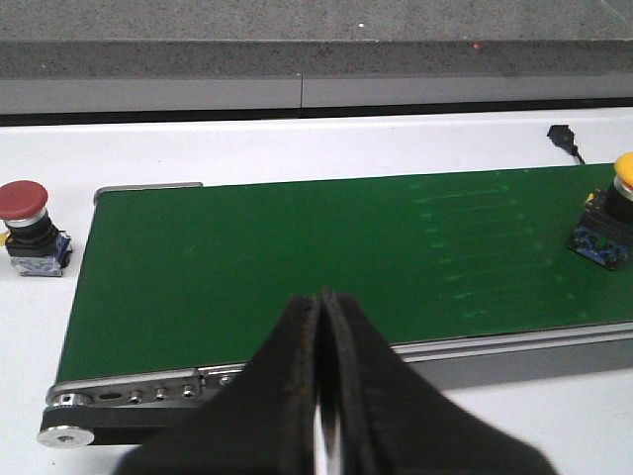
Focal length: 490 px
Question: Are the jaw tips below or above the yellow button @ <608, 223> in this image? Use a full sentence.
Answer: The jaw tips appear below the yellow button @ <608, 223> in the image.

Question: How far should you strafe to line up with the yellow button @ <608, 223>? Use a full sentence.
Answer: Lining my fingers up with the yellow button @ <608, 223> takes a sideways move of 20.0 cm to the right.

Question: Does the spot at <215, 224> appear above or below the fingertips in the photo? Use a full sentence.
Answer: In the photo, the spot at <215, 224> is above the fingertips.

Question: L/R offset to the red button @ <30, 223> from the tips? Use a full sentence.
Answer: The TCP must translate sideways to align with the red button @ <30, 223>, by 20.2 cm to the left.

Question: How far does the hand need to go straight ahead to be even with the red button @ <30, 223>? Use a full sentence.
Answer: Along where the gripper points, the separation between its tips and the red button @ <30, 223> is 23.5 cm.

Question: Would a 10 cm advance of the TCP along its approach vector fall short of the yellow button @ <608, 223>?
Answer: Yes

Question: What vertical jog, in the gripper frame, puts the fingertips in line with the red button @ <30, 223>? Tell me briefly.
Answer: Go 5.6 cm down.

